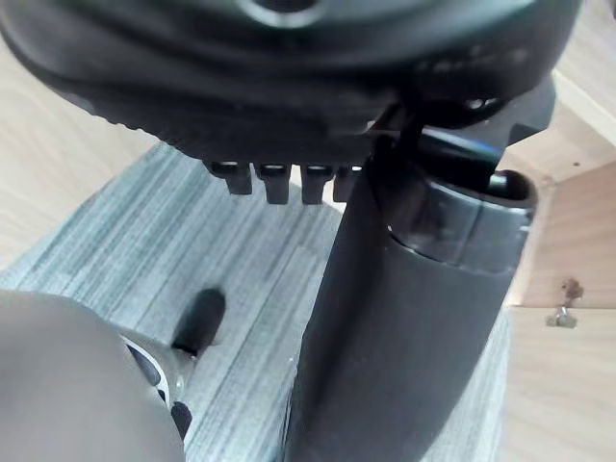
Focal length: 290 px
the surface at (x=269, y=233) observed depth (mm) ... 618
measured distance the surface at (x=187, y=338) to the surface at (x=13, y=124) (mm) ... 385
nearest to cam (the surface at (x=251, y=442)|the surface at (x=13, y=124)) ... surface at (x=13, y=124)
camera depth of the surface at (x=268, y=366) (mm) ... 570
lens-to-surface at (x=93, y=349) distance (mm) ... 146
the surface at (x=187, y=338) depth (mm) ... 527
